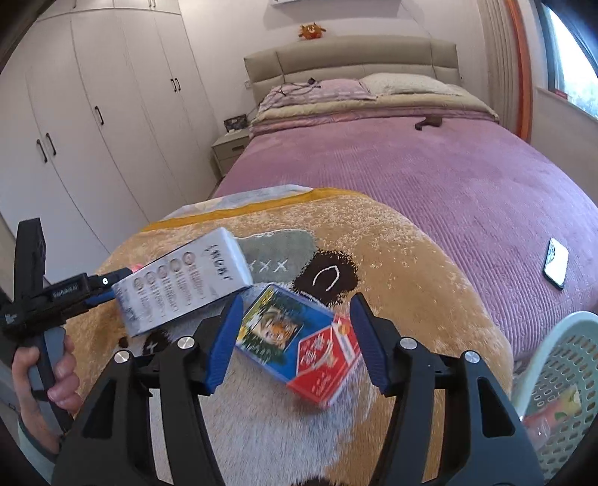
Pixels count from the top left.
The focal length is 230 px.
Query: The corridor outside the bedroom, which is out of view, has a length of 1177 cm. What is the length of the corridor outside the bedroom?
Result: The corridor outside the bedroom is 1177 cm long.
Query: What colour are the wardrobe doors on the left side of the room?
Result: White
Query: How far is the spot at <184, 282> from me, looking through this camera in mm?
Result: 170
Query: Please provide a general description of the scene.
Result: The scene shows a bedroom with a large bed, a padded headboard and a row of tall wardrobes along the left wall. In the foreground, two boxes rest on a soft surface decorated with an animal face, close to the jaws of a gripper. A hand holding another gripper is visible on the left, and a perforated basket stands on the right.
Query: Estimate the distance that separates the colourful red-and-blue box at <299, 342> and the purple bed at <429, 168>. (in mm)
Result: 746
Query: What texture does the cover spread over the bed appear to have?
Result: The cover has a ribbed texture with many fine parallel lines.
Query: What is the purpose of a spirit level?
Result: A spirit level is used to check whether a surface is perfectly horizontal or vertical.
